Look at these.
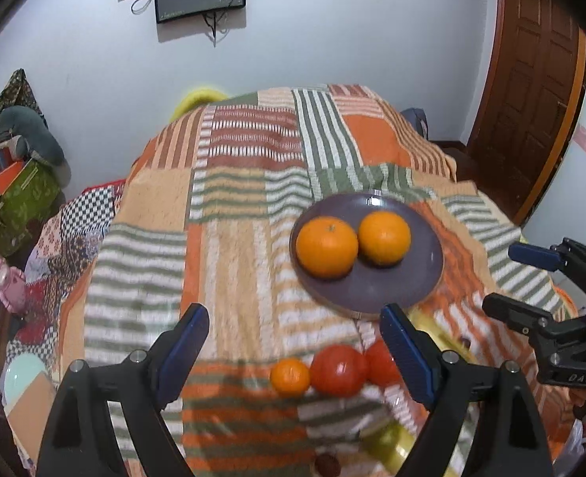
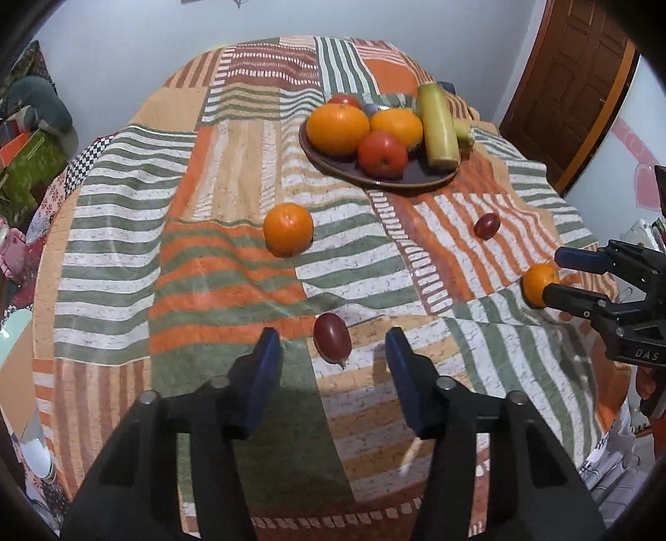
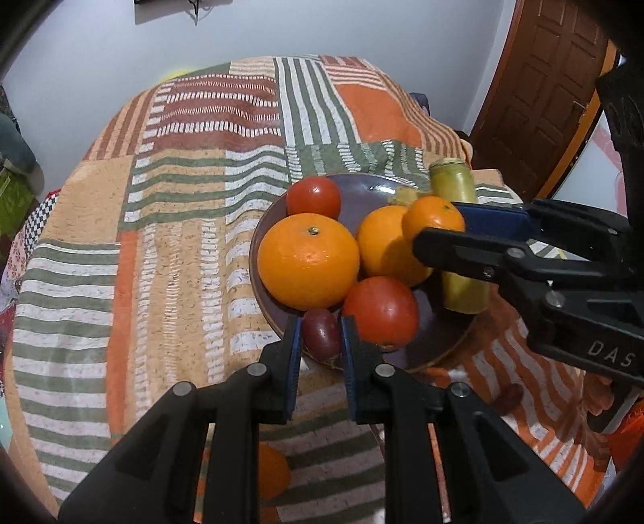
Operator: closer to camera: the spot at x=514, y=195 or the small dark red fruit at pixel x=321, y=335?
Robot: the small dark red fruit at pixel x=321, y=335
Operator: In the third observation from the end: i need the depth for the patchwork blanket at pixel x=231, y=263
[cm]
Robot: 29.1cm
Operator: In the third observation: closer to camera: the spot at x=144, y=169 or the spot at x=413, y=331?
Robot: the spot at x=413, y=331
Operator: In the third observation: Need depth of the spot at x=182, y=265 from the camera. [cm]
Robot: 18.6cm
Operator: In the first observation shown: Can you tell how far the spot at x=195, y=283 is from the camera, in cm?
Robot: 27.0cm
